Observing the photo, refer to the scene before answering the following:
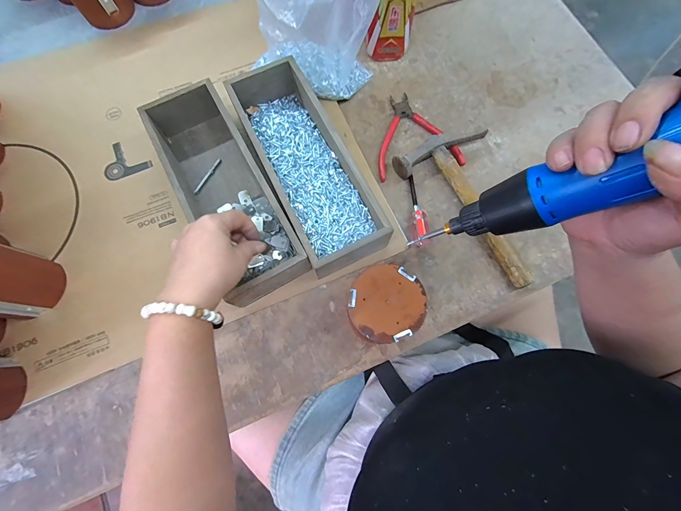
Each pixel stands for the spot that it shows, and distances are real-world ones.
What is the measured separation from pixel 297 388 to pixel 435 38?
581 millimetres

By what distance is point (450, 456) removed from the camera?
0.20 meters

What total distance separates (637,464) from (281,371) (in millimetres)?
318

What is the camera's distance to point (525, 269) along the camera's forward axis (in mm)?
399

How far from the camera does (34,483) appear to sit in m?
0.35

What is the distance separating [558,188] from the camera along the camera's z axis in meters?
0.18

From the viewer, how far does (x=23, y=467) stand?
1.173ft

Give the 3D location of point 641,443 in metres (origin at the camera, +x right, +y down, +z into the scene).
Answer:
(0.158, 0.099, 0.165)

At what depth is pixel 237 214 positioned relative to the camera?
1.013ft

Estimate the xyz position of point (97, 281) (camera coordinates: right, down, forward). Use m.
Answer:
(-0.310, 0.034, 0.403)

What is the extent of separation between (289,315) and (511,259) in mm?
295

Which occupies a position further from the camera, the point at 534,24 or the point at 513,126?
the point at 534,24

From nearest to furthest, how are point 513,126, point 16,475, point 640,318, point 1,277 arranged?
1. point 640,318
2. point 1,277
3. point 16,475
4. point 513,126

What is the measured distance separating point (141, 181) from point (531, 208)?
47.4 cm

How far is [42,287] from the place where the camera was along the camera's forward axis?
366mm

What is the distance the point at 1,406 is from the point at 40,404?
0.05 meters

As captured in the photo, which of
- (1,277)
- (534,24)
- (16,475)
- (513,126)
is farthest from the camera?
(534,24)

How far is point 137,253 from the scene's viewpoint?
1.351 ft

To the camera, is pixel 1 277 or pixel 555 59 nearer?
pixel 1 277

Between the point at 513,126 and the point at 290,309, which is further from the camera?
the point at 513,126

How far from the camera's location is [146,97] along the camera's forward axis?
1.579 ft

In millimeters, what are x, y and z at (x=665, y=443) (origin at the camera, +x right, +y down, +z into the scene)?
(167, 96, 161)

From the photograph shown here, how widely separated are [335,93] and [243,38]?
17.8 cm
